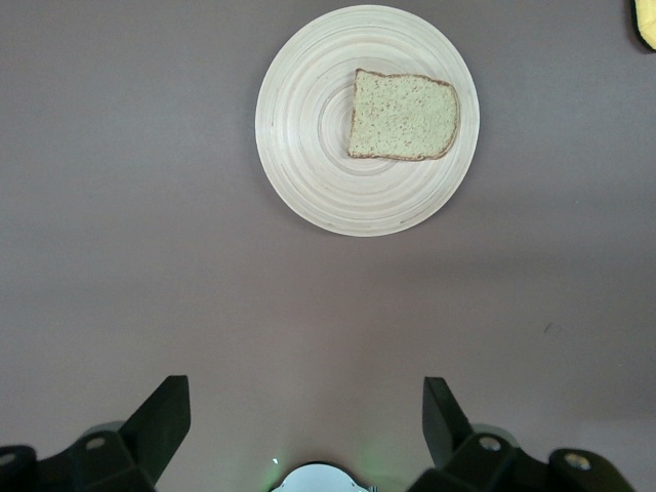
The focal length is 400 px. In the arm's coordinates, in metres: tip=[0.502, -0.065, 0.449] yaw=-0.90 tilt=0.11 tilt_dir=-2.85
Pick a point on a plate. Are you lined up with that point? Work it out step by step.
Plate: at (352, 197)
Where the gripper would land: (337, 233)
Offset right in the picture ~ 0.023 m
Offset up in the picture ~ 0.057 m
Picture right, in the arm's axes = (cos(yaw), sin(yaw)) = (cos(-0.90), sin(-0.90)) = (0.622, -0.783)
Picture up, in the arm's axes = (-sin(yaw), cos(yaw)) = (0.783, 0.622)
Move = offset right * picture right + offset up * picture up = 0.023 * (0.622, -0.783) + 0.057 * (0.783, 0.622) = (0.059, 0.017) m
Target = tip + move = (0.502, -0.065) + (0.059, 0.017) = (0.561, -0.048) m
Length of the move = sqrt(0.059**2 + 0.017**2) = 0.061 m
Lined up (within 0.02 m)? 0.061 >= 0.02, so no
